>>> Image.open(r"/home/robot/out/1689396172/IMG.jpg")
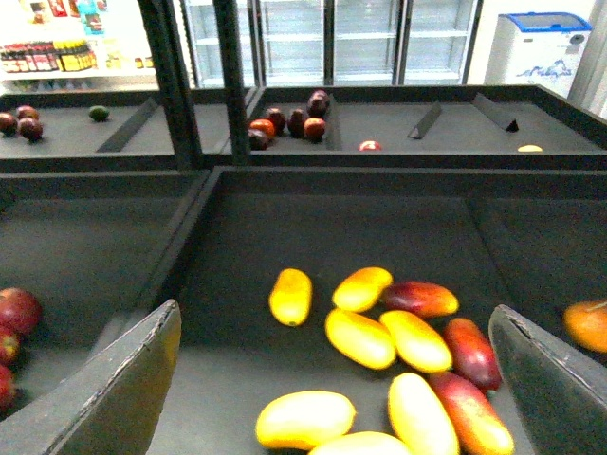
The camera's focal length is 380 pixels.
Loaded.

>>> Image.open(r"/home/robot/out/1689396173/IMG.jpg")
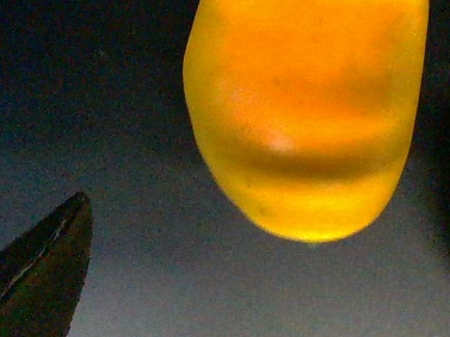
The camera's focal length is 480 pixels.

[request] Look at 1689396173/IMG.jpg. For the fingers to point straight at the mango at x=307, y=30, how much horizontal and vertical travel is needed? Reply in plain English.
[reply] Just 0.6 cm right and 3.0 cm up.
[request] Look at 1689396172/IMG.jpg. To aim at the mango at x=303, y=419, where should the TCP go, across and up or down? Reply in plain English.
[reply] Move 0.8 cm left and 34.0 cm down.
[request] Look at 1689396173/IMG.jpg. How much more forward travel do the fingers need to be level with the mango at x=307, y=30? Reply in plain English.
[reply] Estimated 2.9 cm.
